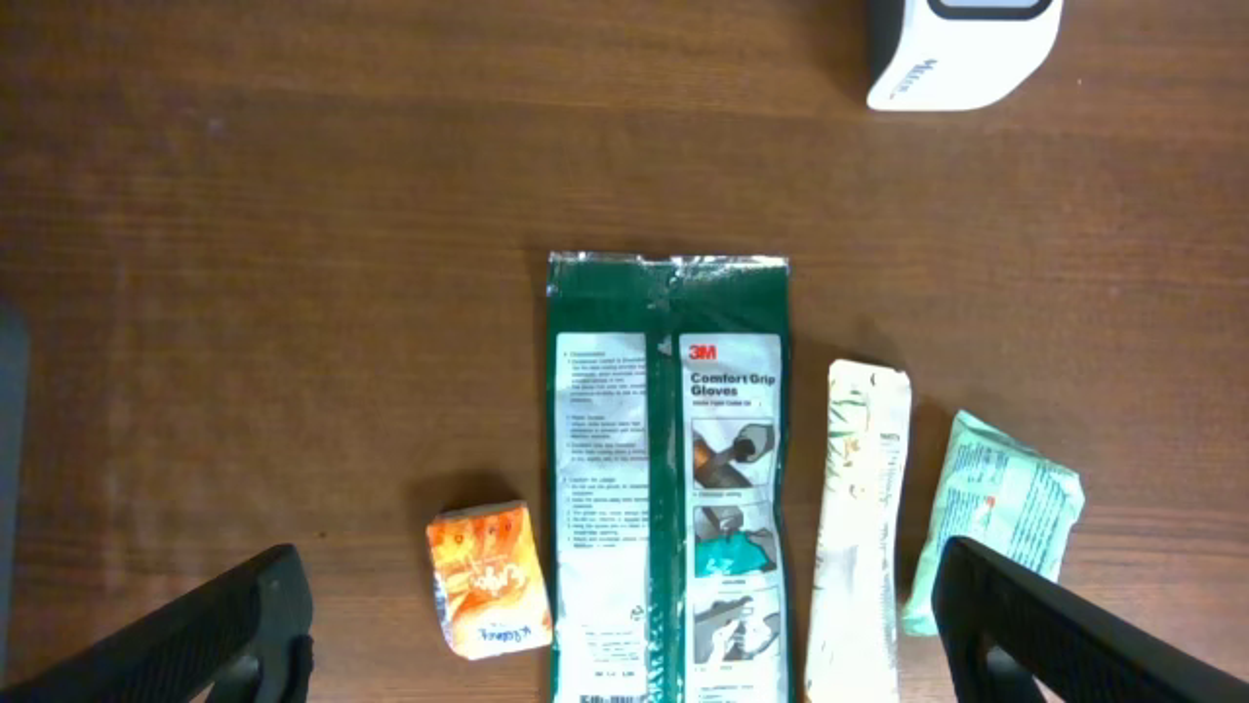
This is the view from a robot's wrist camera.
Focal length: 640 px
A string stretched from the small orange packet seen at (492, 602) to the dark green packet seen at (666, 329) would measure 0.174 m.
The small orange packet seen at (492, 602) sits 0.327 m from the camera.
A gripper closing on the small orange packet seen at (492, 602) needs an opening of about 0.056 m.
